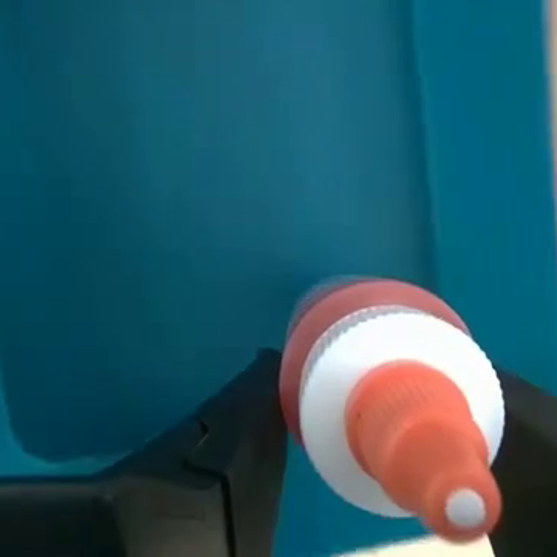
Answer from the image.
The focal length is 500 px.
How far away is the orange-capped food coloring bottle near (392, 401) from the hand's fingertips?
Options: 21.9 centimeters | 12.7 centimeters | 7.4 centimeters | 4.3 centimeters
4.3 centimeters
